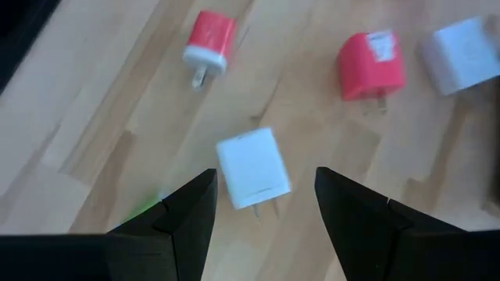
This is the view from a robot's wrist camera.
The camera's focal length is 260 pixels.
- To push the red charger at 370,55 off the nearer of the photo's left and right edges, which side of it do I poke, left or right?
A. left
B. right
- A.
- A tool is carried from the white block at 254,170 straight over to the red charger at 370,55. Does it head left or right in the picture?
A. left
B. right
- B.
- In pixel coordinates with the origin at the top-left and y increasing downward, which has the larger y value: the red charger at 370,55 or the white block at 254,170?
A. the white block
B. the red charger
- A.
